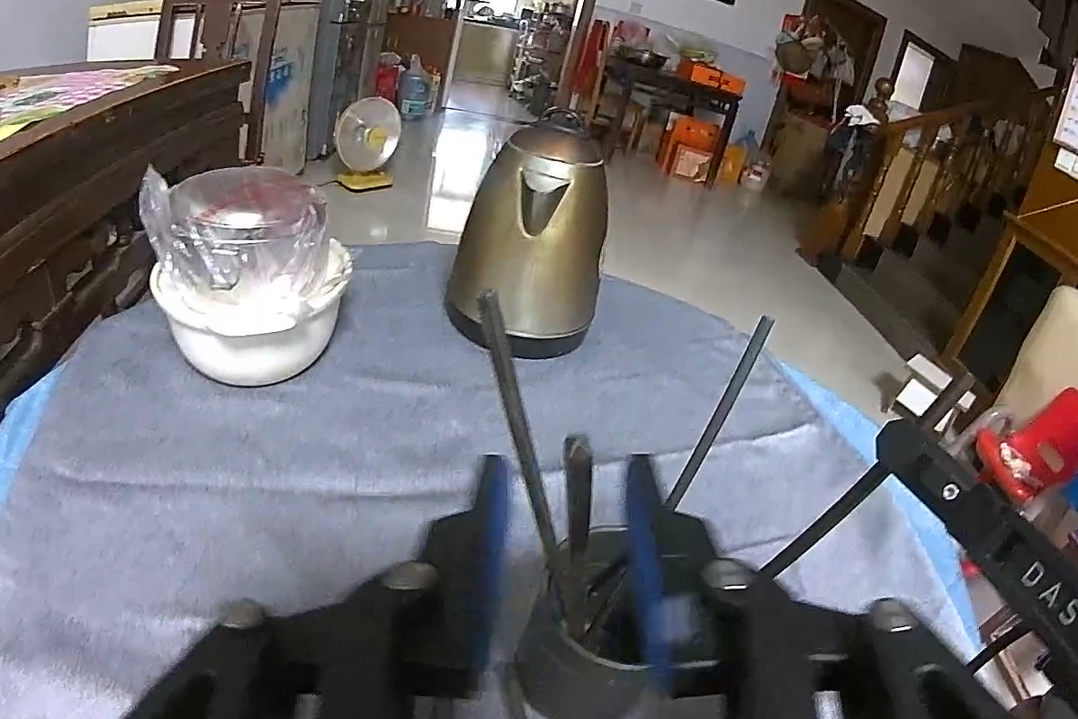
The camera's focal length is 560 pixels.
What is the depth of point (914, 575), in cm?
38.6
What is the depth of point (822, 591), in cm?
36.9
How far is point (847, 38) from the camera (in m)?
3.755
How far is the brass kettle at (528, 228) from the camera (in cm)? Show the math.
True size ≈ 13.0 cm
Opposite edges: (470, 211), (601, 249)
Apparent size = √((601 − 470)² + (249 − 211)²) = 136 px
Distance = focal length × true size / apparent size = 560 × 13.0 / 136 = 53.5 cm
